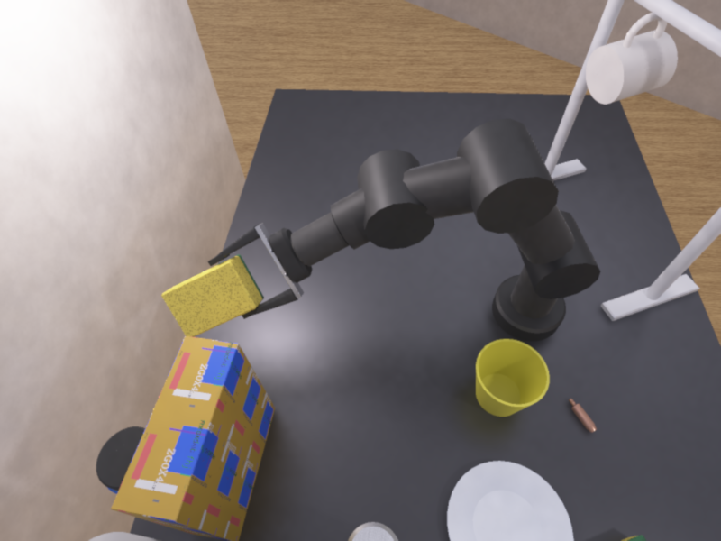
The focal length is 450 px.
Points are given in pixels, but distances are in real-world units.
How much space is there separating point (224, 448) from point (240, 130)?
208.9 centimetres

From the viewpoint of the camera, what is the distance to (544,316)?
675 millimetres

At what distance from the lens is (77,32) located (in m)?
0.65

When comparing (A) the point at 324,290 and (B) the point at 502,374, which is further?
(A) the point at 324,290

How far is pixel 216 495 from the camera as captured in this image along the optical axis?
1.523ft

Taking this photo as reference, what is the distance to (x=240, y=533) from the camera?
0.55m

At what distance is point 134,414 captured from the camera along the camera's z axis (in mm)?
838

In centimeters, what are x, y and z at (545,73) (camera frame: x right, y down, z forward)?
(102.3, -108.8, 249.6)

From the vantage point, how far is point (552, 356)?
67.5 centimetres

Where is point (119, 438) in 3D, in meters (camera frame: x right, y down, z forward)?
(-0.257, 0.179, 0.481)

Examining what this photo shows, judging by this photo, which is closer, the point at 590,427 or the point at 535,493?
the point at 535,493

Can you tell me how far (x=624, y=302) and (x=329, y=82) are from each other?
7.194ft

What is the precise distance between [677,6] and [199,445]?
2.381 feet

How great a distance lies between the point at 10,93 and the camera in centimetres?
53.9

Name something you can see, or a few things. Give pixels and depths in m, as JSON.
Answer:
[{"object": "box", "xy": [200, 444], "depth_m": 0.417}, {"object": "sponge", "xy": [214, 297], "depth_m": 0.566}, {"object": "plug", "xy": [582, 416], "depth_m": 0.612}, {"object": "mug", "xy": [632, 63], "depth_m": 0.595}]

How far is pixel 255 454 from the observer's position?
0.58m

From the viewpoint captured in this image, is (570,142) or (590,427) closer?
(590,427)

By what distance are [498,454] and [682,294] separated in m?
0.41
